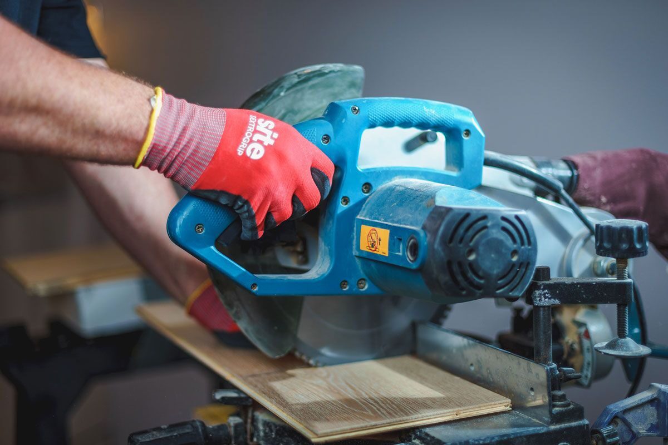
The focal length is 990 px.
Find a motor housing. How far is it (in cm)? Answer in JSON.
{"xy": [444, 243], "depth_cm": 90.2}
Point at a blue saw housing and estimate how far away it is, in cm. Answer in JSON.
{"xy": [388, 217], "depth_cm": 97.1}
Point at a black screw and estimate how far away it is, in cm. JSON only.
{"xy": [622, 307], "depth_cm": 99.4}
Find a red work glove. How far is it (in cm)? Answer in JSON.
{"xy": [236, 161], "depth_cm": 97.4}
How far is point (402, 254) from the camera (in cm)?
94.6
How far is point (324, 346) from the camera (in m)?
1.15
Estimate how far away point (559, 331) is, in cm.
114.1
